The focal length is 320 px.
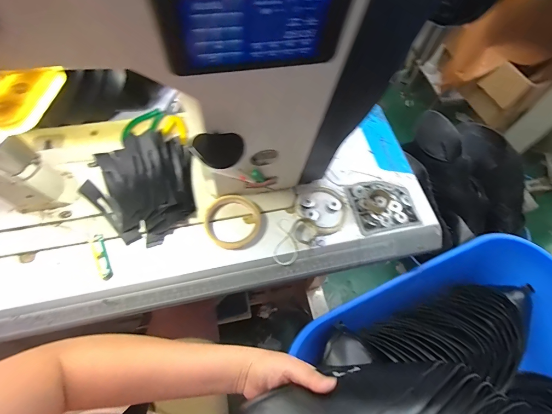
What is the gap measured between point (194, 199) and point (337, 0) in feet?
1.26

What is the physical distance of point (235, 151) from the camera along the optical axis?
359mm

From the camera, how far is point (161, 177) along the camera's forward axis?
522 mm

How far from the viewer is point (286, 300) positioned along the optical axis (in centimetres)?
120.0

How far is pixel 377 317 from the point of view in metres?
0.61

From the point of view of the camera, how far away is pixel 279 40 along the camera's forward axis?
0.26 meters

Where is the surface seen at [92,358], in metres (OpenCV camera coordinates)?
(-0.195, 0.161, 0.337)

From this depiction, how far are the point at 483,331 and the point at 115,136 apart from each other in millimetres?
774

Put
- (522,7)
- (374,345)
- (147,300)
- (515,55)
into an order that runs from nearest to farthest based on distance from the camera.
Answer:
(147,300) < (374,345) < (522,7) < (515,55)

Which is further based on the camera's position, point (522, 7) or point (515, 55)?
point (515, 55)

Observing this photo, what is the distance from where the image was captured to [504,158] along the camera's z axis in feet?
4.02

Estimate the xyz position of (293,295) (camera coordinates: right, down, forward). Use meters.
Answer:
(0.067, 0.337, 1.200)

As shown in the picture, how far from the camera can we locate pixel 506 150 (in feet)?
4.08

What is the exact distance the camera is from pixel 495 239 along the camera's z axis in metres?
0.63

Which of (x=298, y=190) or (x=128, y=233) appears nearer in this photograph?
(x=128, y=233)

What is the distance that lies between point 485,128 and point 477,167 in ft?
0.70

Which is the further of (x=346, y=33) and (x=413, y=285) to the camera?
(x=413, y=285)

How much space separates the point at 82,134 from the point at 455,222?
1232mm

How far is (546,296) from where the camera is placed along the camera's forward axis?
0.64 m

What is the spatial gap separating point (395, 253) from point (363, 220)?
7.7cm

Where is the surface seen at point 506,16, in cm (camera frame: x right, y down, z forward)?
(87.5, -72.5, 120.4)

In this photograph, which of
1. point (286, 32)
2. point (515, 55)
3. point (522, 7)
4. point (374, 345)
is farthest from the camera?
point (515, 55)

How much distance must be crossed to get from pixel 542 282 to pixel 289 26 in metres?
0.73
